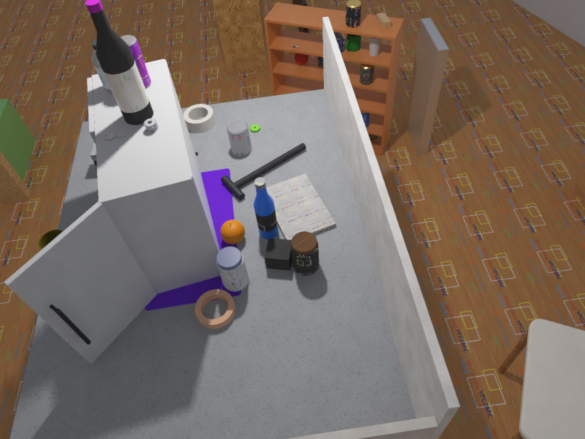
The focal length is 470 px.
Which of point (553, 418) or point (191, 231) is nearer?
point (191, 231)

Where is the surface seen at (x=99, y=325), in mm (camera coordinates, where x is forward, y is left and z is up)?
(1209, 492, -270)

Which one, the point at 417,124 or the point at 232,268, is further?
the point at 417,124

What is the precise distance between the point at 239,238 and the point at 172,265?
223 millimetres

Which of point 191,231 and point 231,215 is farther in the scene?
point 231,215

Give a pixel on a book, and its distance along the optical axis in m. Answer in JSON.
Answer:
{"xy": [299, 207], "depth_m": 1.513}

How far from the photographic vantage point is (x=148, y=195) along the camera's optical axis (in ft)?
3.513

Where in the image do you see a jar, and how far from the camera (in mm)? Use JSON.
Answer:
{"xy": [232, 268], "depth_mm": 1263}

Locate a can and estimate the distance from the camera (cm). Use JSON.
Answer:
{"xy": [239, 137], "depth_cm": 162.7}

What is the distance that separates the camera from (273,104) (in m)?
1.866

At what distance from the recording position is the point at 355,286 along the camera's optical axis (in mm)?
1339

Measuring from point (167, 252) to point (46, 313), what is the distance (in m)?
0.317

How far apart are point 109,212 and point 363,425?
76.6 centimetres

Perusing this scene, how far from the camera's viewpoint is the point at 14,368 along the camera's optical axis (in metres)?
2.206

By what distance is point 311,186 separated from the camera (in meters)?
1.564

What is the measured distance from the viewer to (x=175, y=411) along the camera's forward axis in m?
1.159

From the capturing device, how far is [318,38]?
8.529ft

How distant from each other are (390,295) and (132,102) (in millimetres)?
794

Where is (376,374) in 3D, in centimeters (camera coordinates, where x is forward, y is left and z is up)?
(118.1, -21.1, -38.7)

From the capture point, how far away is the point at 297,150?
166.5 centimetres
